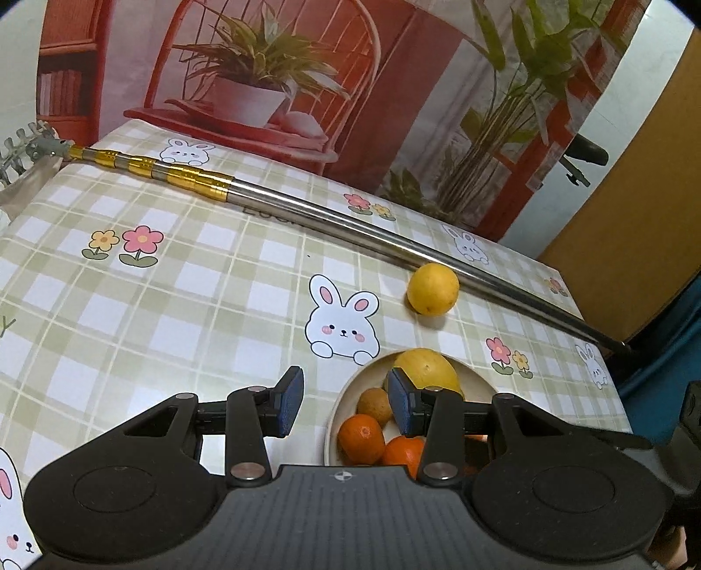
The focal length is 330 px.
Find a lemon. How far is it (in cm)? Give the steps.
Location: (434, 286)
Edge pixels: (427, 315), (438, 263)
Size in the image = sqrt((438 - 427)^2 + (315 - 263)^2) = 53 px
Physical size ≈ 5.5 cm
Depth = focal length * physical size / size in the image = 330 * 5.5 / 53 = 34.2 cm
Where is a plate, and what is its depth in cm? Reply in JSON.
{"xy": [371, 376], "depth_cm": 24.7}
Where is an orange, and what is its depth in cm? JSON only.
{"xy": [361, 440], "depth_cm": 19.3}
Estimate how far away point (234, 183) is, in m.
0.331
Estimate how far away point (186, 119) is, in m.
0.525
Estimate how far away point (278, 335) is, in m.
0.263
